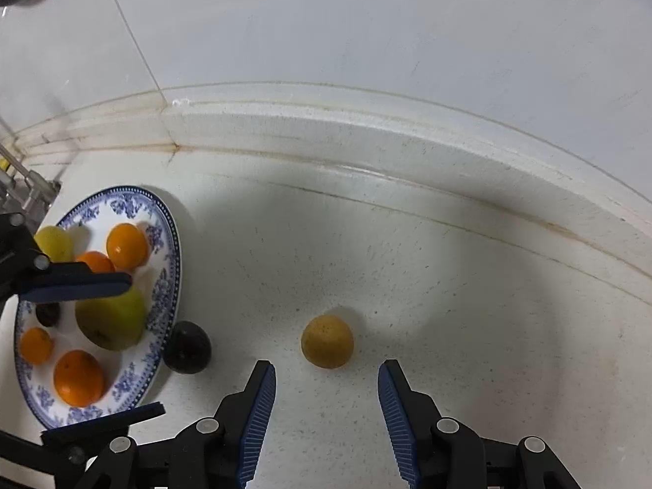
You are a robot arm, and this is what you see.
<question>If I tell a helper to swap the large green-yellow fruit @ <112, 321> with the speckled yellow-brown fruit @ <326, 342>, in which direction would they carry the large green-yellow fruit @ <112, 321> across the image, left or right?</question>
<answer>Right.</answer>
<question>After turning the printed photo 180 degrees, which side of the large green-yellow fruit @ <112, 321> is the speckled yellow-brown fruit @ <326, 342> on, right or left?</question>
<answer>Left.</answer>
